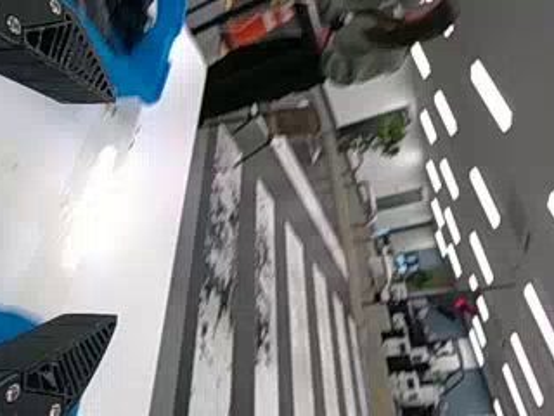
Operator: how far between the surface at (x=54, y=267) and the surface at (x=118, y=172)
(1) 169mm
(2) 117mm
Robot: (1) 169mm
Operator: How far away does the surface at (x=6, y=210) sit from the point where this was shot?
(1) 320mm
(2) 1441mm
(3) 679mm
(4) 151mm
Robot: (1) 320mm
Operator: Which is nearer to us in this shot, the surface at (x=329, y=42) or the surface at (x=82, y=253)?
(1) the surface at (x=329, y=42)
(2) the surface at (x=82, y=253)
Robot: (2) the surface at (x=82, y=253)
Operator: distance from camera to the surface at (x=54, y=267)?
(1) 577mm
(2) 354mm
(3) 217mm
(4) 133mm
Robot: (2) 354mm
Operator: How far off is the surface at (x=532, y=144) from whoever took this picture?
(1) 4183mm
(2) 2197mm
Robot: (1) 4183mm
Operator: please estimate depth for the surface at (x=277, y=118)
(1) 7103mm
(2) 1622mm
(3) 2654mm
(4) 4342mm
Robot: (3) 2654mm
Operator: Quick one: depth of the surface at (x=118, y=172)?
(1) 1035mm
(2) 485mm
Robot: (2) 485mm
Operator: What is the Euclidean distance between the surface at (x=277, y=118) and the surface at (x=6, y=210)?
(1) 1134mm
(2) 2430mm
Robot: (2) 2430mm
